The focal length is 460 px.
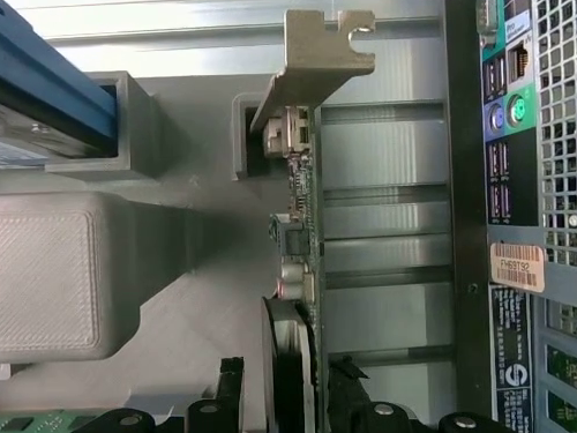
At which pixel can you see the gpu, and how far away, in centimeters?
[299, 285], 14.5 centimeters

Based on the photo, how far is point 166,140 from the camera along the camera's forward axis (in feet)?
0.696

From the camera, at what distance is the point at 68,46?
8.49 inches

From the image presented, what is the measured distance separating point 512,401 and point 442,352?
0.118 ft

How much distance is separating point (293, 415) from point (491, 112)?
14.9 cm

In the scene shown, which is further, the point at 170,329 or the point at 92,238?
the point at 170,329

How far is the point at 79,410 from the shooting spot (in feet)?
0.681

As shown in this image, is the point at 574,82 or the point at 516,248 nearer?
the point at 574,82

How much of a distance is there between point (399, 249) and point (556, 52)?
10.4 cm

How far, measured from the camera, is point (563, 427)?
0.674ft

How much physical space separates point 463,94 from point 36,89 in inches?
6.72

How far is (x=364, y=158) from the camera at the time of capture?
8.79 inches

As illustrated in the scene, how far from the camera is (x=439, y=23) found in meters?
0.222

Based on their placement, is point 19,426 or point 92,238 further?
point 19,426

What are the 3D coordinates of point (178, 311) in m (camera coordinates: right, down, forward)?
(-0.053, 0.045, 0.213)

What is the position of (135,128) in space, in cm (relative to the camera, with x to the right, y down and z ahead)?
(-6.0, -3.5, 17.7)

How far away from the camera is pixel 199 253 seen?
214 millimetres

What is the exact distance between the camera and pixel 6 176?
0.666 feet
